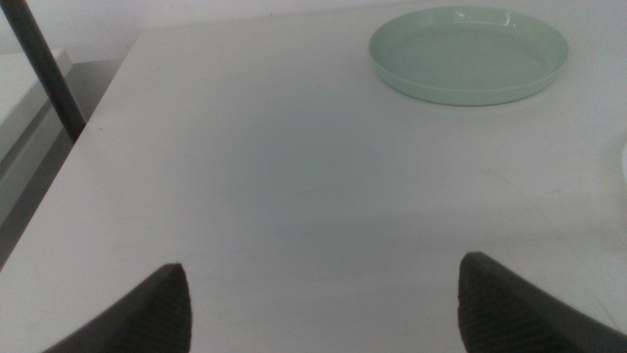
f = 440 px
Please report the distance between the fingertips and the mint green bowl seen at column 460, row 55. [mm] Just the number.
393
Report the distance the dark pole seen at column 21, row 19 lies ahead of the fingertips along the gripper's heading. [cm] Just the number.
27.7
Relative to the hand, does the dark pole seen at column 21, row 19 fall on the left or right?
left
